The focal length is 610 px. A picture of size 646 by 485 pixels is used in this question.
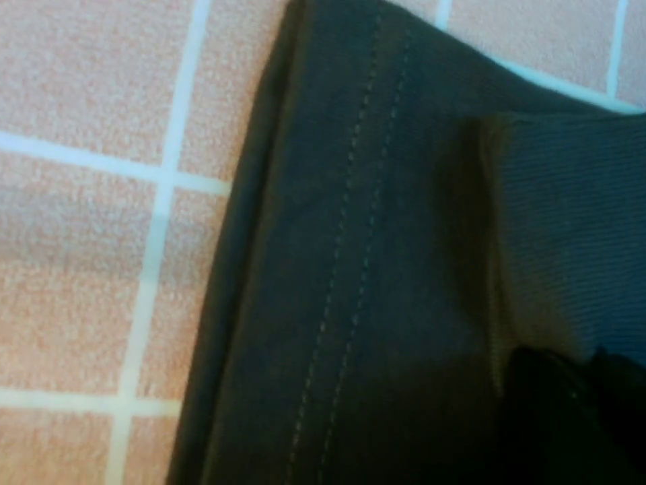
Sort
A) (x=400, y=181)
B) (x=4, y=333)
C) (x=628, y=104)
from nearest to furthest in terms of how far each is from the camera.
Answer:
(x=4, y=333), (x=400, y=181), (x=628, y=104)

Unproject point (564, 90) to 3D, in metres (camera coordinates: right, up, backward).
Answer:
(0.051, 0.032, -0.128)

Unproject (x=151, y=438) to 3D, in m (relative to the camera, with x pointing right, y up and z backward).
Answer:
(-0.027, -0.031, -0.096)

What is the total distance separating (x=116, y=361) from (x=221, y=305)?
0.018 m

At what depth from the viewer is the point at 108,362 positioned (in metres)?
0.094

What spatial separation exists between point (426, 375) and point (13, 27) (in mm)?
87

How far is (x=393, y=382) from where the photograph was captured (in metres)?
0.107

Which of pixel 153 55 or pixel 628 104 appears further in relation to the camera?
pixel 628 104

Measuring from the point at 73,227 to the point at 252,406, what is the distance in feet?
0.129

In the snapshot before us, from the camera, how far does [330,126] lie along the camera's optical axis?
0.346 ft

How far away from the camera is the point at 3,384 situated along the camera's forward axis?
0.089 m

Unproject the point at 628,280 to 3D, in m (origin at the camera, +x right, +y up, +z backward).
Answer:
(0.059, -0.007, -0.117)

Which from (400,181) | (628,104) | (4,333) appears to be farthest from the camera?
(628,104)

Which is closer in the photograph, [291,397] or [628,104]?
[291,397]

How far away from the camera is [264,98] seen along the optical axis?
4.06 inches

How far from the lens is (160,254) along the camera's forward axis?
9.7 centimetres

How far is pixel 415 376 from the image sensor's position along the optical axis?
10.9cm

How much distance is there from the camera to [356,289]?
105 millimetres

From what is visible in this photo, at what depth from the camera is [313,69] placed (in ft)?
0.343

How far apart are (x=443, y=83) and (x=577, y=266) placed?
0.043m

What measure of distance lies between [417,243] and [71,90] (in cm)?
6.2

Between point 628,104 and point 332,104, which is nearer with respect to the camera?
point 332,104
